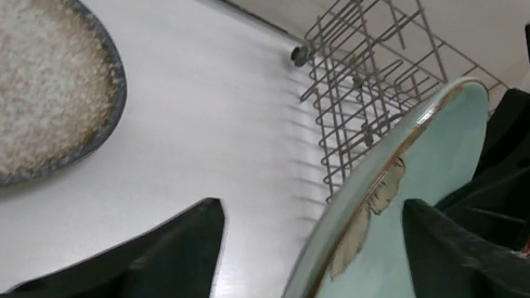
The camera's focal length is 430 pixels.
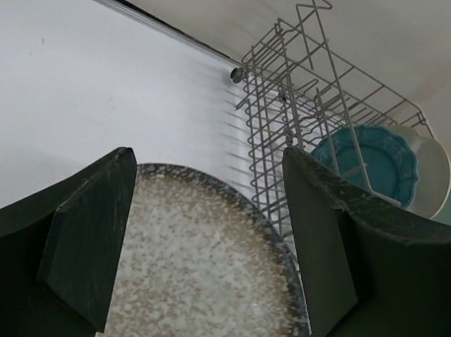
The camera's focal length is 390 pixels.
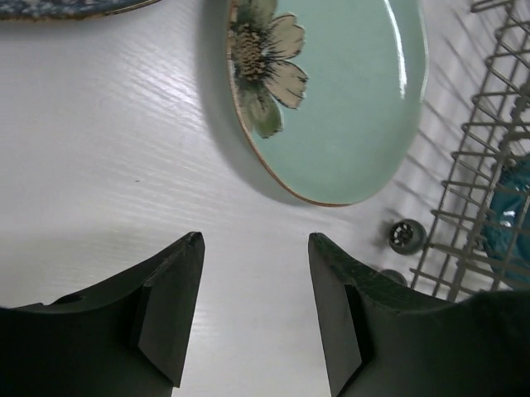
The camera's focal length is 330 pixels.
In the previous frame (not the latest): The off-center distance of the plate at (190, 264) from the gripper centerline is 0.9 in to the left.
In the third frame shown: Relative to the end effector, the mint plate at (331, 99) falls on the right.
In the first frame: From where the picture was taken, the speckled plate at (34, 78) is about 15.5 in away.
